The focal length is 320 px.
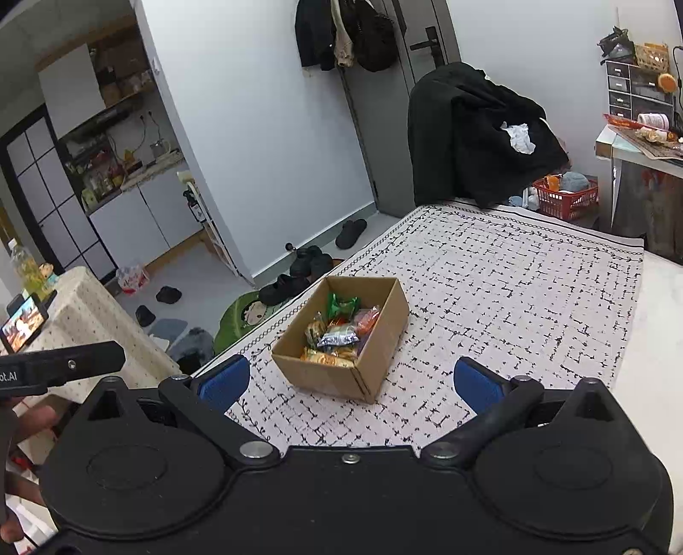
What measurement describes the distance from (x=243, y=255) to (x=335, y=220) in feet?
1.944

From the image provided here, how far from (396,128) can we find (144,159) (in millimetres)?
2297

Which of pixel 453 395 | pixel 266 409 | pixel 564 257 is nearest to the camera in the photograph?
pixel 453 395

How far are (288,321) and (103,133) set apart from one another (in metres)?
2.818

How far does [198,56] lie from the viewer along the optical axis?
1063mm

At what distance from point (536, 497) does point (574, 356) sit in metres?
0.480

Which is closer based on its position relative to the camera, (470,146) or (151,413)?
(151,413)

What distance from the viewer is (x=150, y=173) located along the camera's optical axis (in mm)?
2090

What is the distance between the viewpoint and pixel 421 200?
2.972 ft

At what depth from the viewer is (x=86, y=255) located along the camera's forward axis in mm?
2249

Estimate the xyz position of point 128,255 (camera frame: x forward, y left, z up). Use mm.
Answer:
(2177, 1856, 216)

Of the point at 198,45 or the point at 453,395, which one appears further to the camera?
the point at 198,45

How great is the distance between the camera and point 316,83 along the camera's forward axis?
148.0cm

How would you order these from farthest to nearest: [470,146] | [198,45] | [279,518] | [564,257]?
[198,45] > [470,146] > [564,257] > [279,518]

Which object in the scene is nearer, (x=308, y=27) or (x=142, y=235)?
(x=308, y=27)

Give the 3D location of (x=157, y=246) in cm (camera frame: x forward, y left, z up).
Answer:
(232.9, 163.9, 29.5)

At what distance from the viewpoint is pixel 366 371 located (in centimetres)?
43.2

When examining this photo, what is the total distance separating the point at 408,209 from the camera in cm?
181.3

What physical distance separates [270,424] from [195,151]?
4.183 ft

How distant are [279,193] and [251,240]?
0.290m

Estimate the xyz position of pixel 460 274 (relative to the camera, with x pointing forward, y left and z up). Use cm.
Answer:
(63.5, -22.8, 1.6)

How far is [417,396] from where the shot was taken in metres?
0.446

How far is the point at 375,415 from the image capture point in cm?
44.6
